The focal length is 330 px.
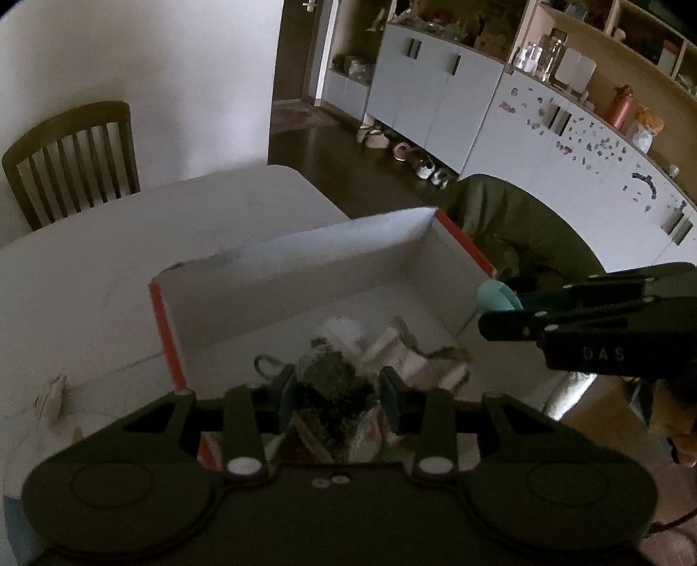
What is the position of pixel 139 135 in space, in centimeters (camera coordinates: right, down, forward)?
(-68.1, -52.5, 81.4)

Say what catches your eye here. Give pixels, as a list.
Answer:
- dark crumpled packet [333,388]

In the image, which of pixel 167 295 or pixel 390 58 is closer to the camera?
pixel 167 295

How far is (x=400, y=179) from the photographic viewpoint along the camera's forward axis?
77.08 inches

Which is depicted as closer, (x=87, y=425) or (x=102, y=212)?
(x=87, y=425)

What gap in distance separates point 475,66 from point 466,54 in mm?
93

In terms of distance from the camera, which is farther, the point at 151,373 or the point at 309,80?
the point at 309,80

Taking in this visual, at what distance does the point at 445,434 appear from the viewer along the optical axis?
2.80 inches

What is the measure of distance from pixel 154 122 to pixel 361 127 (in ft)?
5.604

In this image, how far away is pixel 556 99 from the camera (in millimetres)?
1083

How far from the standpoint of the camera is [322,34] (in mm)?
2022

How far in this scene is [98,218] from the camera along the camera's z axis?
1.168 feet

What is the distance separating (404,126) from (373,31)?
845mm

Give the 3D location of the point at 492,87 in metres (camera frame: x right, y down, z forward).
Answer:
(0.789, -1.096, 1.322)

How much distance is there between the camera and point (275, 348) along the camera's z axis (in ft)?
0.953

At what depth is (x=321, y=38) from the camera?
205.8 centimetres

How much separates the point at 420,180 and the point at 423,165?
0.330ft

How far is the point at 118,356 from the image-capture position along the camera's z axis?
25.3cm
